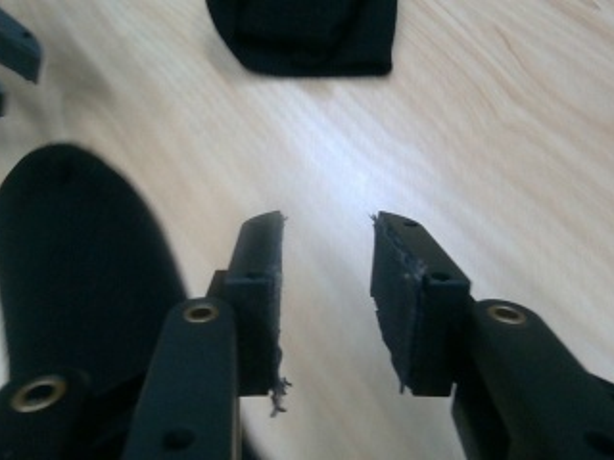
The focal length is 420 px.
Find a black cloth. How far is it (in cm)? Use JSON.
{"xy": [288, 37], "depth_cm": 21.8}
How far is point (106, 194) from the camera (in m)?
0.199
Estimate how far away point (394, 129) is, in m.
0.213
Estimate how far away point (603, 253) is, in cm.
18.1
